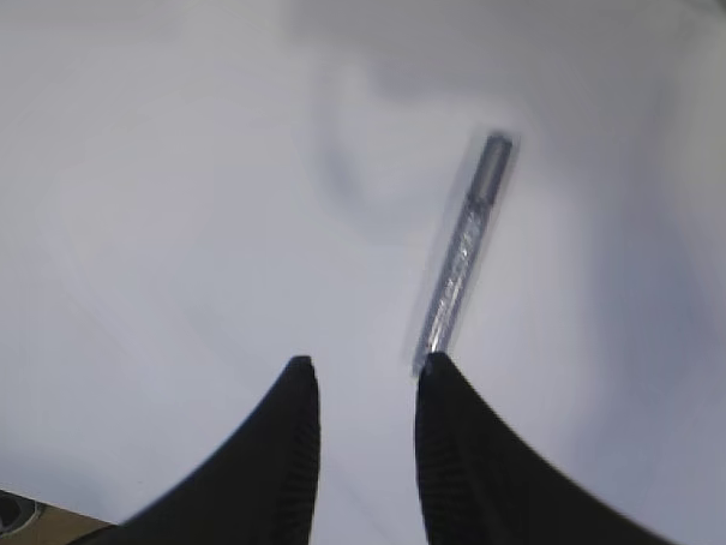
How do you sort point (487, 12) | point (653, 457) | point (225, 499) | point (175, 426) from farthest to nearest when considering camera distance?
point (175, 426) > point (653, 457) > point (487, 12) > point (225, 499)

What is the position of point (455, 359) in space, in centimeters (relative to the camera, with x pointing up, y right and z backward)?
(-4.5, 4.8, -30.7)

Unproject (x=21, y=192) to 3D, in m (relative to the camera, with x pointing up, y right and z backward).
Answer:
(0.044, -0.188, -0.326)

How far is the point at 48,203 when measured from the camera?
0.325 m

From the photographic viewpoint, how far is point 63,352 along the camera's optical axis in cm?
34.4

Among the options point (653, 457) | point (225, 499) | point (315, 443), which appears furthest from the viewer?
point (653, 457)

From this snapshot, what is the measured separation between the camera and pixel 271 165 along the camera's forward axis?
0.983 ft

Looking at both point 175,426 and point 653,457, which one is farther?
point 175,426

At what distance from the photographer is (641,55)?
26.2 cm

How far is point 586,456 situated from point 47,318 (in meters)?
0.303

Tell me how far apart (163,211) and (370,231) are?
111mm

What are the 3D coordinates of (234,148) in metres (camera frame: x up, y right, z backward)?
(0.064, -0.066, -0.301)

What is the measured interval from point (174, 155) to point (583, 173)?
0.674 feet

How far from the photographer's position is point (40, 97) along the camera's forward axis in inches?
12.35

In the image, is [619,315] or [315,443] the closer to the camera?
[315,443]

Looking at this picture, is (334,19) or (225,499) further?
(334,19)

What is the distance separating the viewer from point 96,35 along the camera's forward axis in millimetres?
302

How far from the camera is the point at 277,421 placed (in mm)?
91

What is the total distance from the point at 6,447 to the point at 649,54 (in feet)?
1.355

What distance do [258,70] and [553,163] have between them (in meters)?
0.151

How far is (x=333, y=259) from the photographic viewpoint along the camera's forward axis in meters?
0.305

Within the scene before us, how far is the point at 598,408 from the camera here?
0.982 ft

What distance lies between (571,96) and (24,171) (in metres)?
0.287
